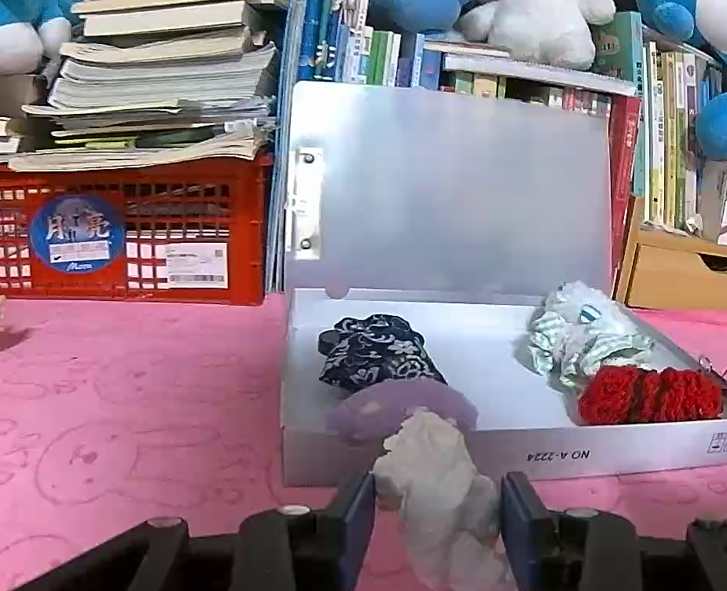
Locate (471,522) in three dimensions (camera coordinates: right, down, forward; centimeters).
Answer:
(2.7, 5.8, 14.1)

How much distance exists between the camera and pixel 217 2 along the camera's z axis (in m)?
0.45

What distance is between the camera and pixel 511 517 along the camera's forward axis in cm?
12.0

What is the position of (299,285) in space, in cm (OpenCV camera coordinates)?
(-5.4, -0.9, 49.8)

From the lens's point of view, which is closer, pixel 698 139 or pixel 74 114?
pixel 74 114

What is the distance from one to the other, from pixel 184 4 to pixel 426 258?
0.32 m

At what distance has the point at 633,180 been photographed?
1.930 feet

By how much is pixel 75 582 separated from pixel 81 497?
224 mm

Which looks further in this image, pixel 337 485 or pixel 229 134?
pixel 229 134

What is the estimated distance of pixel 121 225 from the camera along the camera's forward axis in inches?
20.45

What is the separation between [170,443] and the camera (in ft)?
1.05

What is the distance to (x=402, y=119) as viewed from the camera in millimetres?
518

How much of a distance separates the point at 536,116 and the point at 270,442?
0.40 meters

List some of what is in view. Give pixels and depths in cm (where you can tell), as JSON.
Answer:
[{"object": "white fluffy cloth", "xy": [450, 546], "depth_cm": 14.1}, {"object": "open grey box", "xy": [635, 456], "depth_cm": 30.2}, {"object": "red crate", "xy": [100, 232], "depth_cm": 52.1}, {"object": "wooden drawer", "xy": [714, 279], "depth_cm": 57.6}, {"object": "purple cloth", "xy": [395, 409]}, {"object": "dark blue patterned cloth", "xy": [380, 350], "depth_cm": 38.0}]

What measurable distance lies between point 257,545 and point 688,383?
317mm

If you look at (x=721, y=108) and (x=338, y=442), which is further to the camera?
(x=721, y=108)

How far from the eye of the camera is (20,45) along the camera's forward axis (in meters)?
0.43

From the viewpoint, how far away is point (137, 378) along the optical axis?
15.34 inches
